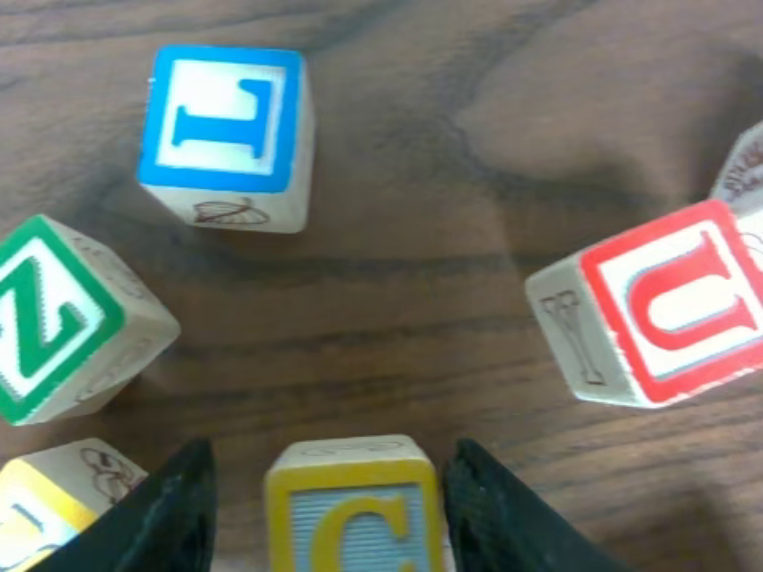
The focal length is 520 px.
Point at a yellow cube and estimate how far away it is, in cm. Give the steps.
Location: (350, 486)
Endpoints: (266, 503), (439, 503)
Apparent size = 439 - 266 = 173 px
Actual size: about 3.0 cm
Depth = focal length * actual size / apparent size = 520 * 3.0 / 173 = 9.0 cm
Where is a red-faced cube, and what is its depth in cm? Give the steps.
Location: (665, 320)
Endpoints: (627, 232), (695, 393)
Apparent size = sqrt((695 - 627)^2 + (393 - 232)^2) = 175 px
Actual size: about 3.0 cm
Depth = focal length * actual size / apparent size = 520 * 3.0 / 175 = 8.9 cm
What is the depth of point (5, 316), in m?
0.10
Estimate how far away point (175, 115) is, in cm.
10.1
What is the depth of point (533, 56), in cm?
13.1
